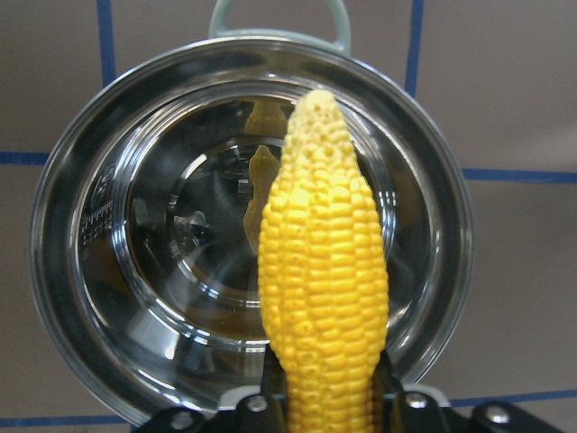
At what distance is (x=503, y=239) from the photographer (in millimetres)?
390

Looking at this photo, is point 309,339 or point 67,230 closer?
point 309,339

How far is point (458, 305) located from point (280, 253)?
160 mm

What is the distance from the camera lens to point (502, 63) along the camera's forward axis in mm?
350

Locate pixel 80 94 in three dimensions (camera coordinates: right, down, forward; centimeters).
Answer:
(-16.1, -9.2, 31.6)

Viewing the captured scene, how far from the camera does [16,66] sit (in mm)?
306

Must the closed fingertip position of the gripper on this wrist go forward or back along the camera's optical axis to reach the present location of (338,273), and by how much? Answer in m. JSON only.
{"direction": "back", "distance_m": 0.033}

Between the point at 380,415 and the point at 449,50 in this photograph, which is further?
the point at 449,50

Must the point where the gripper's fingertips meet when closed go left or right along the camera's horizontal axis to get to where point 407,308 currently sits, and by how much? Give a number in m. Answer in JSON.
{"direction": "right", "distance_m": 0.062}

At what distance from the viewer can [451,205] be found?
235 millimetres

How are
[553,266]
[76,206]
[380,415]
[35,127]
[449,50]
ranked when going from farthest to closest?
[553,266]
[449,50]
[35,127]
[76,206]
[380,415]

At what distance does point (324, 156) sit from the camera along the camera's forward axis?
5.19 inches

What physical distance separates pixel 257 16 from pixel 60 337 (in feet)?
0.843

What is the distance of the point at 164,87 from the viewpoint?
20.3cm

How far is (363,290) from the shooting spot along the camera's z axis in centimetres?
13.0

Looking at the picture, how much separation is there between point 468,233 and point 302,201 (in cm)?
14.4

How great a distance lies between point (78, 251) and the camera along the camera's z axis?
0.753 ft

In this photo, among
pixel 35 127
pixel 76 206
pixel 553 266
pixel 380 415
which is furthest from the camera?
pixel 553 266

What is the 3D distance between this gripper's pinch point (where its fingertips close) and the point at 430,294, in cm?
12.0

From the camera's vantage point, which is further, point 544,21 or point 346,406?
point 544,21

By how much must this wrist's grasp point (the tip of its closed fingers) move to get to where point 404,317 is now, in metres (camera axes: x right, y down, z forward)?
(0.060, 0.007, 0.107)

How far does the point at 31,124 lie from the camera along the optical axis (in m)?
0.316

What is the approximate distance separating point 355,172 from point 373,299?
1.59 inches

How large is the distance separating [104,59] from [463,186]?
0.269 meters

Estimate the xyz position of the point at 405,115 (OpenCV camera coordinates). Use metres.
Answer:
(0.059, -0.052, 0.219)

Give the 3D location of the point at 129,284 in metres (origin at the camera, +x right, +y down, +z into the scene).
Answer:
(-0.112, 0.047, 0.288)

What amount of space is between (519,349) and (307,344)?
15.12 inches
